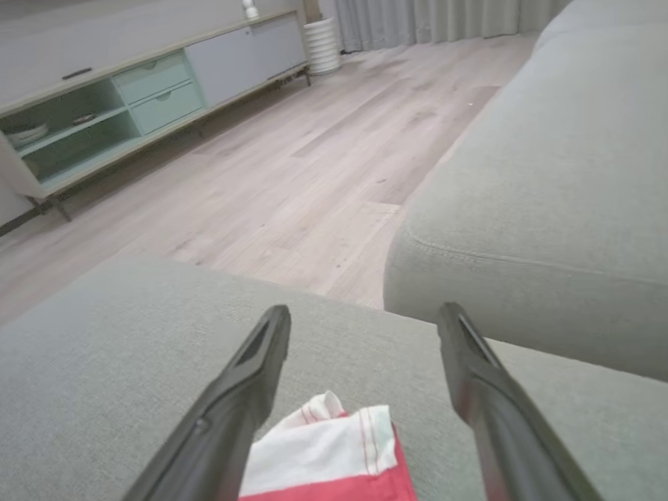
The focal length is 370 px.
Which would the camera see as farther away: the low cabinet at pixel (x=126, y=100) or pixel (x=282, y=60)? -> Pixel (x=282, y=60).
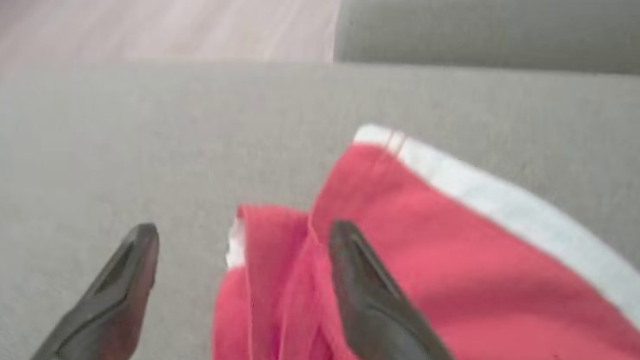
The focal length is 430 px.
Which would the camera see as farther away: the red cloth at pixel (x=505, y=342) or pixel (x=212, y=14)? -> Pixel (x=212, y=14).
